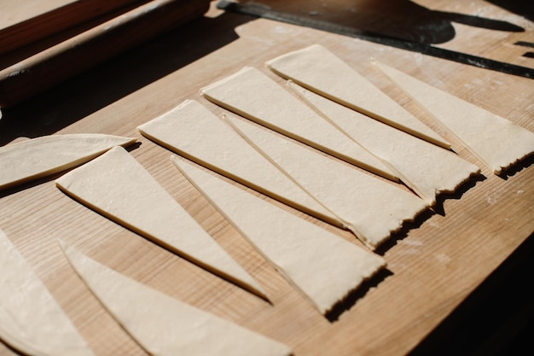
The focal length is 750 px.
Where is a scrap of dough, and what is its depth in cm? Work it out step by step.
Location: (289, 242)
Endpoints: (171, 160), (357, 286)
Size in the image = sqrt((357 - 171)^2 + (286 - 160)^2) = 225 px
Real size: about 19.0 cm
Depth = focal length * real size / size in the image = 750 * 19.0 / 225 = 63.3 cm
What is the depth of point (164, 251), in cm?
64.4
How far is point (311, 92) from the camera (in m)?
0.79
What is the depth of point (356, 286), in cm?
60.5
